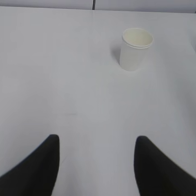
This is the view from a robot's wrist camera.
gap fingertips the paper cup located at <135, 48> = 35.0 centimeters.
